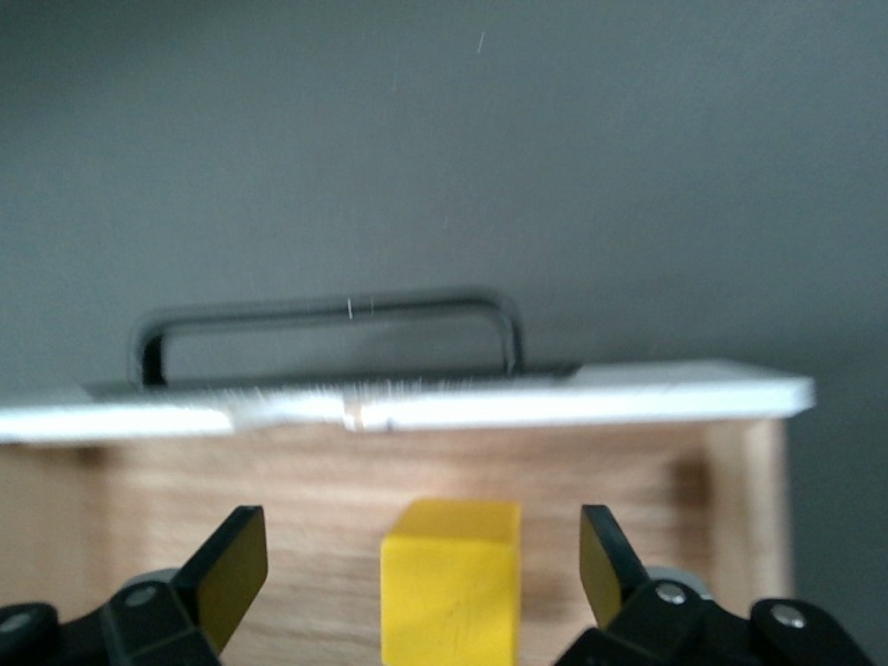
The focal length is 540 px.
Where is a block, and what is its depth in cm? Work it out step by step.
Position in the image: (451, 576)
Edge pixels: (380, 582), (521, 582)
Size in the image = 521 - 380 = 141 px
True size ~ 4.4 cm
Depth = focal length * true size / size in the image = 540 * 4.4 / 141 = 16.9 cm
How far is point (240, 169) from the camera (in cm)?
36.3
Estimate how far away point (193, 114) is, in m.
0.36
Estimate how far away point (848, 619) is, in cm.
32.5
